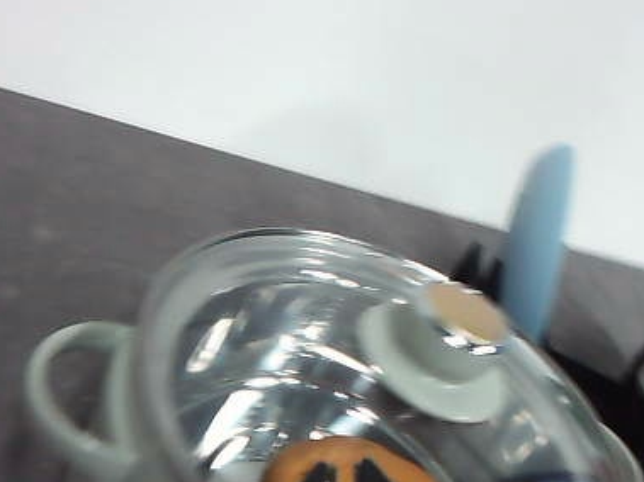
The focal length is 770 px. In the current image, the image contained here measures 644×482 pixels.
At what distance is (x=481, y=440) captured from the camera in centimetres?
43.5

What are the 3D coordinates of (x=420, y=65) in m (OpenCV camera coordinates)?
(0.099, -0.176, 0.786)

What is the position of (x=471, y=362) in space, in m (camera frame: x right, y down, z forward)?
(0.059, 0.048, 0.302)

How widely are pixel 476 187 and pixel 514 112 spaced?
10.0 centimetres

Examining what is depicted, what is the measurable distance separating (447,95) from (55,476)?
0.563 m

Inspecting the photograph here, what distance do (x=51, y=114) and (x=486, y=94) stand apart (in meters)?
0.431

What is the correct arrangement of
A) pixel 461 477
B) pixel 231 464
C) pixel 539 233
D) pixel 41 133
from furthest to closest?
pixel 41 133, pixel 539 233, pixel 461 477, pixel 231 464

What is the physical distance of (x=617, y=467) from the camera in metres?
0.382

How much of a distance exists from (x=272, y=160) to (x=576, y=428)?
49.5 centimetres

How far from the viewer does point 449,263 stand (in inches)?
31.60

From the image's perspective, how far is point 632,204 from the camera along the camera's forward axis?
97.0 cm

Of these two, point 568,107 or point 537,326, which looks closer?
point 537,326

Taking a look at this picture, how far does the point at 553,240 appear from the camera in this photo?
518 mm

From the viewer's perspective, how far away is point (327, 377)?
0.438m

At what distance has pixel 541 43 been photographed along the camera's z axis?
796 millimetres

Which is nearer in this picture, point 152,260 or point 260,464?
point 260,464

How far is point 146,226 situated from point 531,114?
0.450 metres

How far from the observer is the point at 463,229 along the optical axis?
0.889 m

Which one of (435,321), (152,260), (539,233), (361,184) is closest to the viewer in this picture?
(435,321)

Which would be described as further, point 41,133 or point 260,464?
point 41,133

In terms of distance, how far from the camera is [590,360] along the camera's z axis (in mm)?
758

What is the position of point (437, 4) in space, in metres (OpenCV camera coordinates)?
(0.110, -0.224, 0.748)

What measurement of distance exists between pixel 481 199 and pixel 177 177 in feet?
1.249
